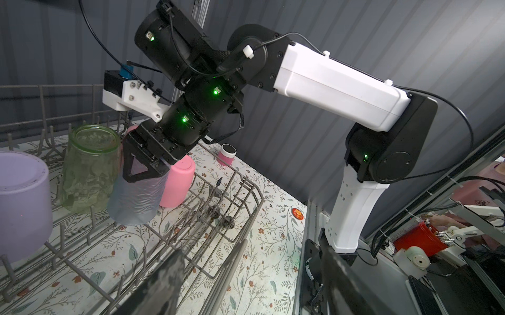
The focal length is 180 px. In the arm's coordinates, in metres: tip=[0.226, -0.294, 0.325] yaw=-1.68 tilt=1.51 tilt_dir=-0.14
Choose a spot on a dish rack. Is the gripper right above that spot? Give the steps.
Dish rack: at (214, 217)
Where the gripper would land: below the picture
Gap right in the picture ≈ 0.025 m
Gap up in the picture ≈ 0.287 m
Picture right, in the arm's axes = (cos(yaw), sin(yaw)) = (cos(-1.68), sin(-1.68)) = (-0.109, -0.994)
Picture up, in the arm's axes = (-sin(yaw), cos(yaw)) = (0.994, -0.109)
Move = gap right × picture right + gap up × picture up = 0.025 × (-0.109, -0.994) + 0.287 × (0.994, -0.109) = (0.283, -0.056) m
New position = tip + move = (0.226, -0.294) + (0.283, -0.056) = (0.509, -0.350) m
Distance to move = √(0.283² + (-0.056)²) = 0.288 m
Lined up (within 0.02 m)? 0.288 ≥ 0.02, so no
